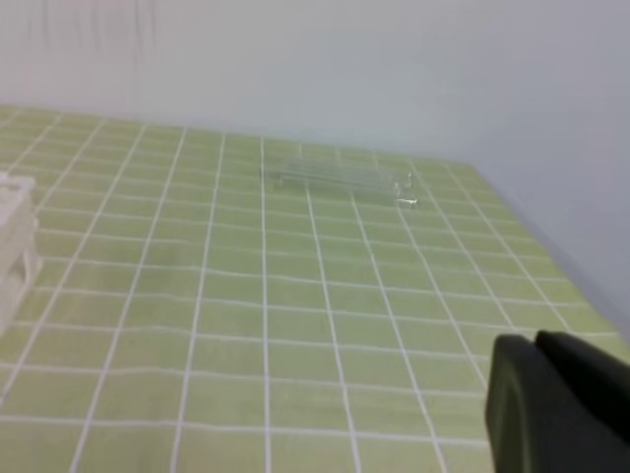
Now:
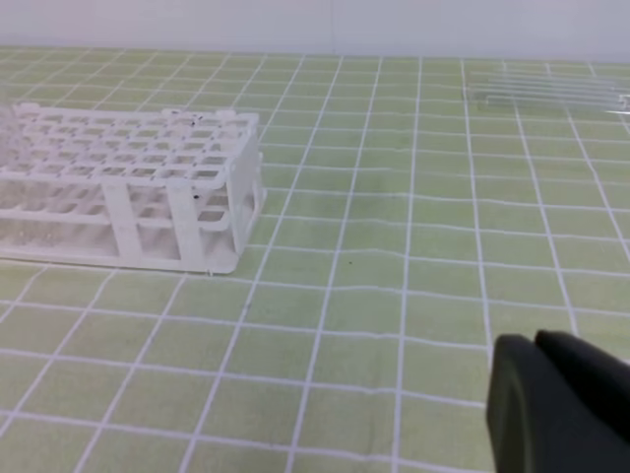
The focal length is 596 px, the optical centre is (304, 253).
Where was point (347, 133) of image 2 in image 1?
[143, 202]
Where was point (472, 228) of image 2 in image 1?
[261, 304]
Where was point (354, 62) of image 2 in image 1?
[157, 131]
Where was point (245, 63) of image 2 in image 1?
[36, 120]
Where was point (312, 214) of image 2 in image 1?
[95, 287]
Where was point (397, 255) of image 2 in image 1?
[183, 333]
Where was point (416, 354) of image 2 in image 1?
[193, 441]
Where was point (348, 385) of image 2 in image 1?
out of view
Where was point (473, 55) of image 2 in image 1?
[273, 136]
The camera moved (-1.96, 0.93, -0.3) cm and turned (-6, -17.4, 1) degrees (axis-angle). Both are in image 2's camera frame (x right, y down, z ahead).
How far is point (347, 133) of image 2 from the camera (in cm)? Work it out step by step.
Match in image 1: (143, 202)
Lens distortion: small
Corrected for the turn = (143, 202) rotated by (6, 17.4, -1) degrees = (326, 142)
Shift in x = 326 - 347 = -21 px
Pixels from centre = 326 - 304 = 22 px
Depth = (focal length × move right - pixels from centre × move ahead) / shift = (596 × (-1.96) - 22 × (-0.3)) / (-21) = (-1168.16 - (-6.6)) / (-21) = -1161.56 / (-21) = 55.3 cm
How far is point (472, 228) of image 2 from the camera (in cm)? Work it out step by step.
Match in image 1: (261, 304)
Lens distortion: small
Corrected for the turn = (261, 304) rotated by (6, 17.4, -1) degrees = (445, 241)
Shift in x = 445 - 472 = -27 px
Pixels from centre = 445 - 304 = 141 px
Depth = (focal length × move right - pixels from centre × move ahead) / shift = (596 × (-1.96) - 141 × (-0.3)) / (-27) = (-1168.16 - (-42.3)) / (-27) = -1125.86 / (-27) = 41.7 cm
